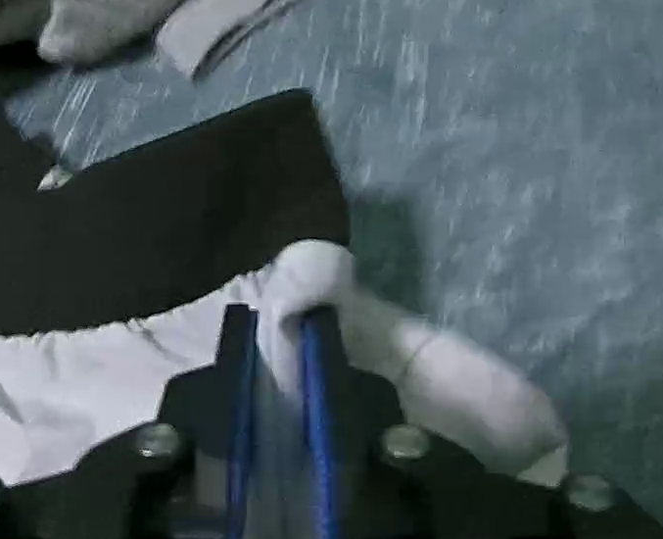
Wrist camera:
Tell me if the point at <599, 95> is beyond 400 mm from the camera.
nope
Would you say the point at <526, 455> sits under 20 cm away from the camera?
yep
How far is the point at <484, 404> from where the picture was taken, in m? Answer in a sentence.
The point at <484, 404> lies at roughly 0.138 m from the camera.
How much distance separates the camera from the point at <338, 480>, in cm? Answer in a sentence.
The estimated depth of the point at <338, 480> from the camera is 8.1 cm.
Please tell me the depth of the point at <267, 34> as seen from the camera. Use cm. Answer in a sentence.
The camera is separated from the point at <267, 34> by 22.9 cm.
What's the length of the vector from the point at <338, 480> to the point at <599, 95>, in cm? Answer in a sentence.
The distance of the point at <338, 480> from the point at <599, 95> is about 16.5 cm.
